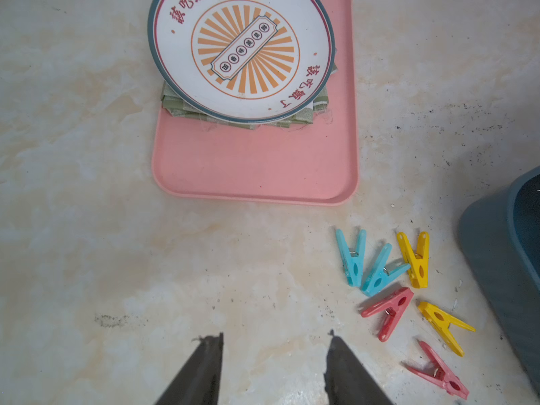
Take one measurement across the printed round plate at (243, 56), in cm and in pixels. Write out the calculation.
True size ≈ 18.6 cm
Edges: (155, 61), (333, 61)
Size in pixels = 333 - 155 = 178 px
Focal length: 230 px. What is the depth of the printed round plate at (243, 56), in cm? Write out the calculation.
Distance = focal length · true size / size in pixels = 230 · 18.6 / 178 = 24.0 cm
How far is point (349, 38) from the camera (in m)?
0.284
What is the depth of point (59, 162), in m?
0.236
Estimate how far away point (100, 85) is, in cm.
25.6
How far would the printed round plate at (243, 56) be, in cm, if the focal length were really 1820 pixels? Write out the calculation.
Distance = focal length · true size / size in pixels = 1820 · 18.6 / 178 = 190.2 cm
